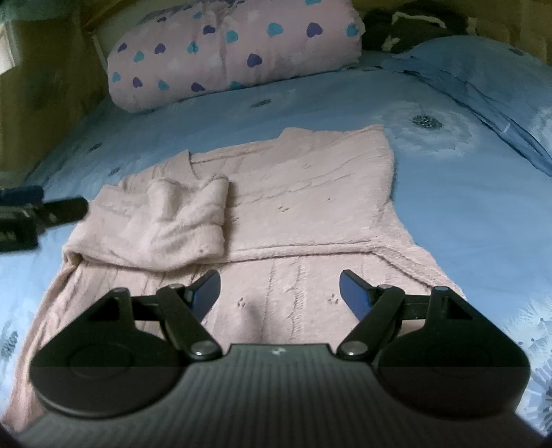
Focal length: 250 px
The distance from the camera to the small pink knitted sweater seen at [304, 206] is 9 inches.
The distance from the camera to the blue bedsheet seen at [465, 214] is 8 inches.
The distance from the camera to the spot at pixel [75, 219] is 6 inches.
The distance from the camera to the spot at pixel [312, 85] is 23 inches.
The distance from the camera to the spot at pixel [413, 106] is 15 inches.
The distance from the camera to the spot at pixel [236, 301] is 7 inches.
